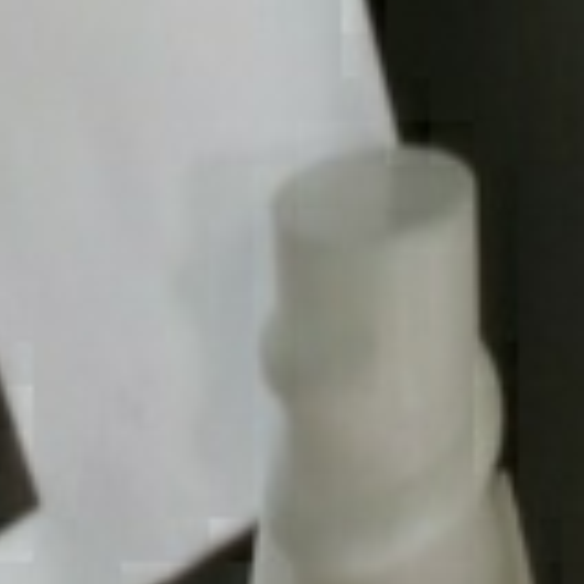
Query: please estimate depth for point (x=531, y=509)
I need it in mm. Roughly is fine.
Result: 108
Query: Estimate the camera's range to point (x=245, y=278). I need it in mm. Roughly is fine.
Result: 104
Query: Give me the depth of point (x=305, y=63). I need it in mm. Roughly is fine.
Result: 99
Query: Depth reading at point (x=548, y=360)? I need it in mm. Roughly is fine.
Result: 104
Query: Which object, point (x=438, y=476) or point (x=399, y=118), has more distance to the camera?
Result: point (x=399, y=118)
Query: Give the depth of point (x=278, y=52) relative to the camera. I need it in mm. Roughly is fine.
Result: 99
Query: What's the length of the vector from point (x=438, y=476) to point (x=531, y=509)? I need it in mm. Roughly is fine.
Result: 41
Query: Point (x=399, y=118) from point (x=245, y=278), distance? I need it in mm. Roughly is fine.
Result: 21
